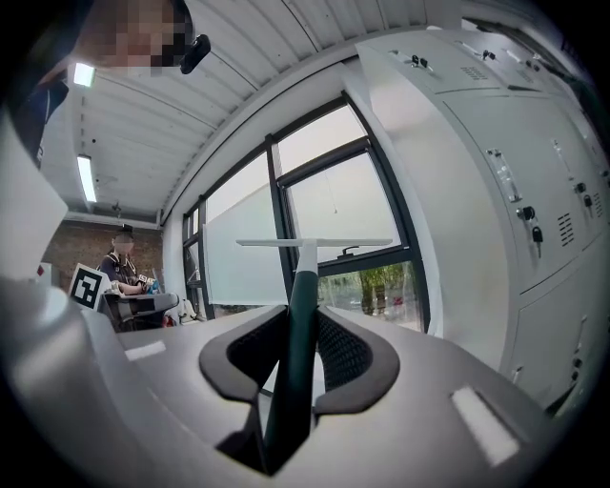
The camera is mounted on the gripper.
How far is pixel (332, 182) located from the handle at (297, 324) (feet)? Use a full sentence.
Going straight from pixel (332, 182) to the handle at (297, 324) covers 3.8 feet.
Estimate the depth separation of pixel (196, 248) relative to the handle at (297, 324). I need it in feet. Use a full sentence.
The front-to-back separation from the handle at (297, 324) back to pixel (196, 248) is 6.4 feet.
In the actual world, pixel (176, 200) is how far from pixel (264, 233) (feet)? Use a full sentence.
The straight-line distance between pixel (176, 200) and pixel (264, 233) is 7.3 feet.
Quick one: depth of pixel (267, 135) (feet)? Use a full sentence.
From where the picture was taken, pixel (267, 135) is about 4.5 feet away.
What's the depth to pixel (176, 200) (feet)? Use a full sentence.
In camera coordinates, pixel (176, 200) has a depth of 6.8 feet.
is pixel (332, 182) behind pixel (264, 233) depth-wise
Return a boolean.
false
